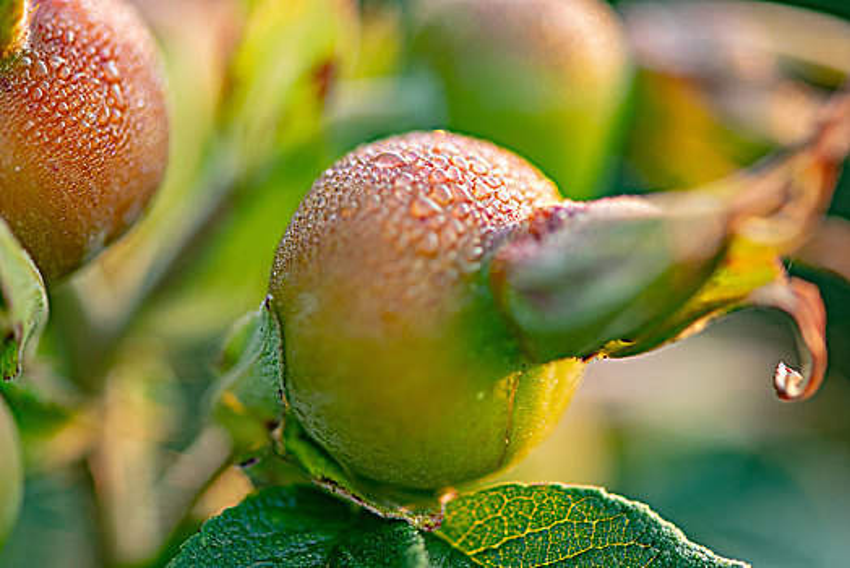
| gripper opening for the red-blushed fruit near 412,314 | 2.3 centimeters. |
